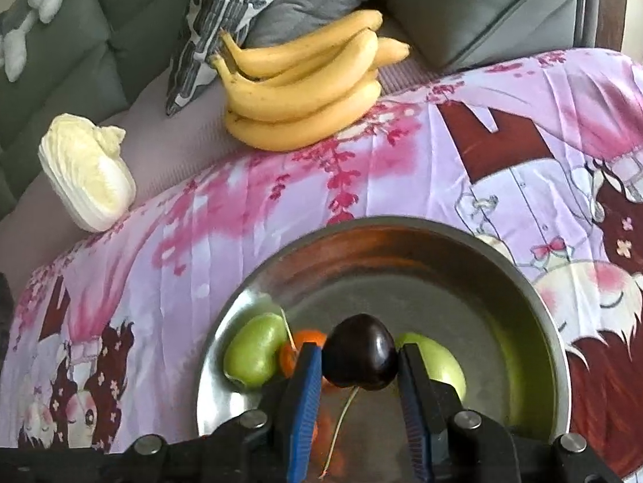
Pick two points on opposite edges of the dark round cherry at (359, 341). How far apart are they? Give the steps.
Actual span ≈ 2.5 cm
Edges: (359, 314), (359, 386)
Span in pixels = 386 − 314 = 72 px
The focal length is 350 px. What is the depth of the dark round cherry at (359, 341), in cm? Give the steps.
Depth = focal length × actual span / span in pixels = 350 × 2.5 / 72 = 12.2 cm
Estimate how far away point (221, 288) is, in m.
0.29
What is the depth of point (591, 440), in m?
0.15
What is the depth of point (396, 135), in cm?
31.7
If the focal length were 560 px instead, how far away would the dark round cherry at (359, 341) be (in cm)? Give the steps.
Depth = focal length × actual span / span in pixels = 560 × 2.5 / 72 = 19.4 cm
